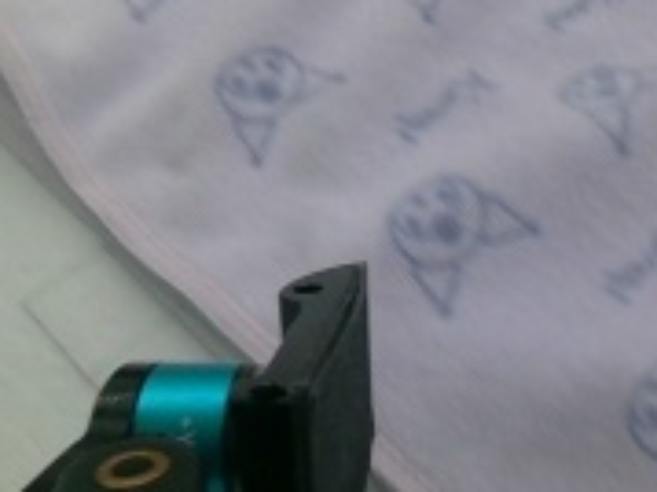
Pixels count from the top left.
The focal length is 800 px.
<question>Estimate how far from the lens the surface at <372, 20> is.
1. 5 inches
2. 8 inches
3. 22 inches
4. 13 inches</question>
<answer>2</answer>
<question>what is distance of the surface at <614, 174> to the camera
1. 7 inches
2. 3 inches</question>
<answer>1</answer>
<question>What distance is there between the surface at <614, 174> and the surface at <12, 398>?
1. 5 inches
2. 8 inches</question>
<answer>1</answer>
